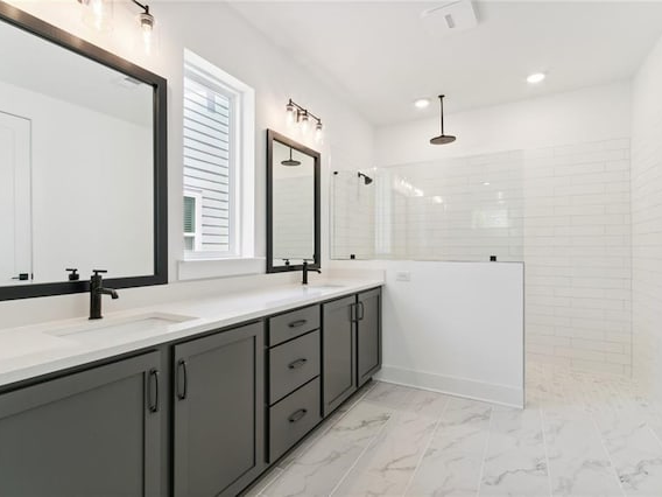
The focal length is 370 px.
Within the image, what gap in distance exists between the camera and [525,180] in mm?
3721

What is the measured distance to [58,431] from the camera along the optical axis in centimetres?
100

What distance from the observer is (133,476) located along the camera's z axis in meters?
1.16

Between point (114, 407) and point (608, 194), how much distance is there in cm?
405

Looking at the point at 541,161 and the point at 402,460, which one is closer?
the point at 402,460

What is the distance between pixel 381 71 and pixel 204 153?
1.77 metres

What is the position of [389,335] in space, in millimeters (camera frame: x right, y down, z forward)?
(507, 748, 3147)

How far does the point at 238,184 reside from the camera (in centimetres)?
257

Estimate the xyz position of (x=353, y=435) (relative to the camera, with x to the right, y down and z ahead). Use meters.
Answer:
(0.14, 1.13, 2.21)

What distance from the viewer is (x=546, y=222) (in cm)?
362

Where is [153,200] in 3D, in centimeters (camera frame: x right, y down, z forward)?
(-91, -25, 187)

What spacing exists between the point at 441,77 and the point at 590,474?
303 centimetres

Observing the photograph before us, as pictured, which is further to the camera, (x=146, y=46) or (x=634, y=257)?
(x=634, y=257)

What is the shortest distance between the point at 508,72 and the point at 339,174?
5.61 feet

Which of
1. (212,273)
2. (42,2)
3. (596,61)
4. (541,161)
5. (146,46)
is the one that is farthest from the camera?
(541,161)

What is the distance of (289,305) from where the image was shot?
1.90 meters

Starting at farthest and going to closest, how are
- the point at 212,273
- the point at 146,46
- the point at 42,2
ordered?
the point at 212,273 > the point at 146,46 > the point at 42,2

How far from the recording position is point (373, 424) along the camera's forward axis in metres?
2.37

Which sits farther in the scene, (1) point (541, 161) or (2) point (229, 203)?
(1) point (541, 161)

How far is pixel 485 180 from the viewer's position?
3082 mm

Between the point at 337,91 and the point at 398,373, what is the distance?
8.75 feet

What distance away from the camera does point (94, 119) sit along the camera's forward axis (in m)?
1.66

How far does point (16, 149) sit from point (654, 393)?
13.0 ft
